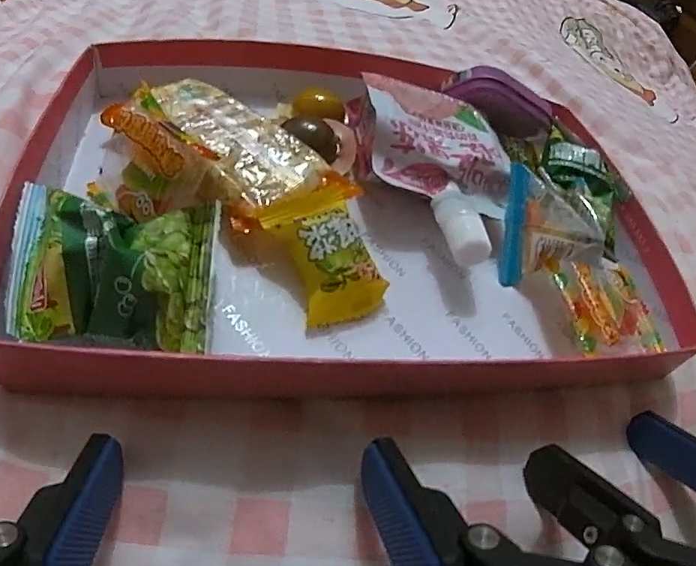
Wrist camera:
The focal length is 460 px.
The camera depth at the surface at <514, 270> is 18.3 cm.
The surface at <109, 563> sits 9.0 cm from the camera.
From the lens, the surface at <499, 553> is about 7.1 cm away.
Seen from the camera, the surface at <472, 498> lies at a depth of 12.7 cm.
The distance from the camera to the surface at <164, 246> is 12.1 cm.
